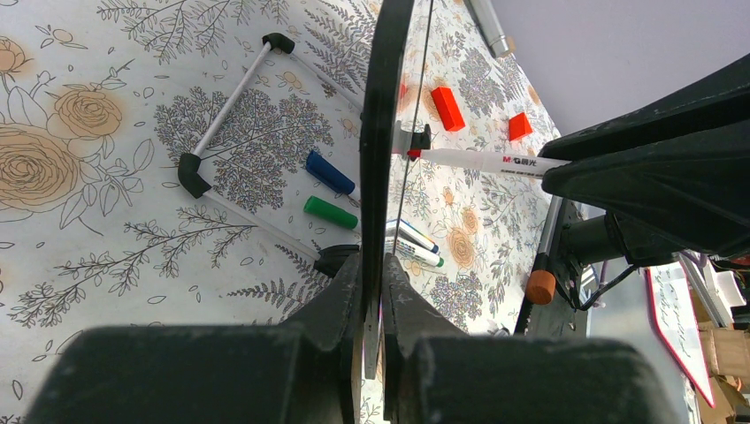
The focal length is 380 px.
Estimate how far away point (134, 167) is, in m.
0.198
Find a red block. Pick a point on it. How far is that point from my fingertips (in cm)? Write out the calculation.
Where the fingertips would meet: pixel (371, 264), depth ≈ 14.9 cm
Red block: pixel (444, 97), depth ≈ 43.3 cm
Forward = object depth − fingertip depth = 43.3 − 14.9 = 28.4 cm
Right of the fingertips ≈ 7.9 cm
Down from the fingertips ≈ -15.4 cm
Total distance = √(forward² + right² + down²) = √(28.4² + 7.9² + (-15.4)²) = 33.3 cm
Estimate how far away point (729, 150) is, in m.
0.129
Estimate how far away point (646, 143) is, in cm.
16.0
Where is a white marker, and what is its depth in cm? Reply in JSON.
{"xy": [407, 247], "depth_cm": 31.1}
